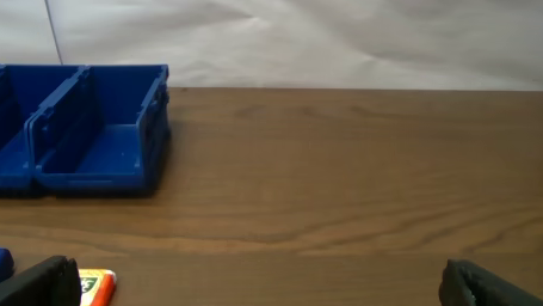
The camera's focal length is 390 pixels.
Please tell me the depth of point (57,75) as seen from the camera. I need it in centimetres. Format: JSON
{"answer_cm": 45.6}
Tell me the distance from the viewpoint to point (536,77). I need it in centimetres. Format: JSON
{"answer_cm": 62.5}
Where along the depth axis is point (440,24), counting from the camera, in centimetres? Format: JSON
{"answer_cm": 57.1}
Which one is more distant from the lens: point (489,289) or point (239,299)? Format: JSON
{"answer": "point (239,299)"}
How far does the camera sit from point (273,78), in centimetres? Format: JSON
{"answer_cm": 60.7}
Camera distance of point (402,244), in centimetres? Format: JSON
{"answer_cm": 33.8}
